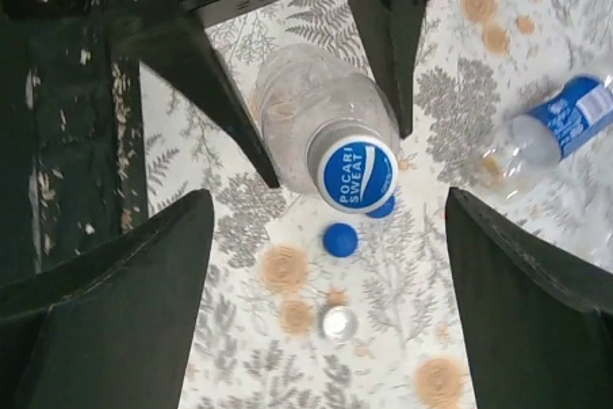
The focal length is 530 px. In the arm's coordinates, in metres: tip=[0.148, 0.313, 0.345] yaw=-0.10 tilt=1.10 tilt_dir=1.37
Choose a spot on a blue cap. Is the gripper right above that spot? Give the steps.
Blue cap: at (341, 237)
Going straight down, the gripper lands at: (264, 234)
Gap right in the picture ≈ 0.067 m
Gap up in the picture ≈ -0.002 m
Picture right, in the arm's axes = (cos(yaw), sin(yaw)) = (cos(-0.10), sin(-0.10)) = (0.995, -0.100)
Picture up, in the arm's axes = (-sin(yaw), cos(yaw)) = (0.100, 0.995)
Move = gap right · picture right + gap up · picture up = 0.067 · (0.995, -0.100) + (-0.002) · (0.100, 0.995) = (0.066, -0.009) m
New position = tip + move = (0.148, 0.313) + (0.066, -0.009) = (0.214, 0.304) m
Distance to move = √(0.066² + (-0.009)²) = 0.067 m
Lined up (within 0.02 m)? 0.067 ≥ 0.02, so no
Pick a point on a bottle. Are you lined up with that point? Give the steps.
Bottle: at (543, 136)
Going straight down, the gripper lands at: (264, 234)
Gap right in the picture ≈ 0.243 m
Gap up in the picture ≈ 0.086 m
Picture right, in the arm's axes = (cos(yaw), sin(yaw)) = (cos(-0.10), sin(-0.10)) = (0.995, -0.100)
Picture up, in the arm's axes = (-sin(yaw), cos(yaw)) = (0.100, 0.995)
Move = gap right · picture right + gap up · picture up = 0.243 · (0.995, -0.100) + 0.086 · (0.100, 0.995) = (0.250, 0.061) m
New position = tip + move = (0.148, 0.313) + (0.250, 0.061) = (0.398, 0.374) m
Distance to move = √(0.250² + 0.061²) = 0.257 m
Lined up (within 0.02 m)? 0.257 ≥ 0.02, so no
